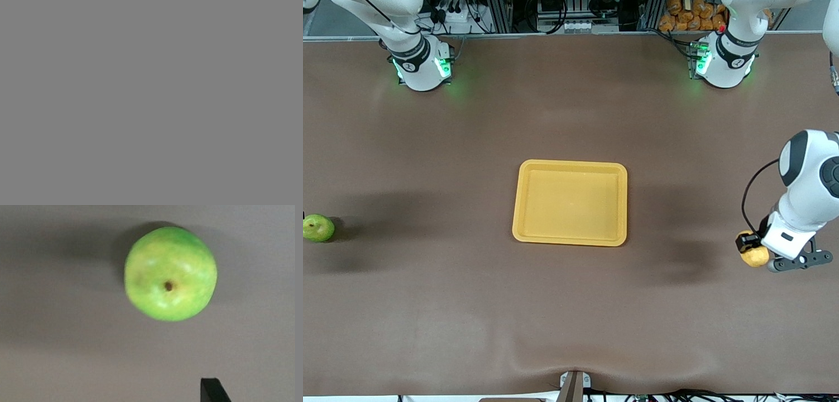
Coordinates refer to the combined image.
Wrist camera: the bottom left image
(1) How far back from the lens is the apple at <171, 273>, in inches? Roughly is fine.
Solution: about 12 inches
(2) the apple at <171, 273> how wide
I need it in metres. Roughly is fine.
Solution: about 0.08 metres
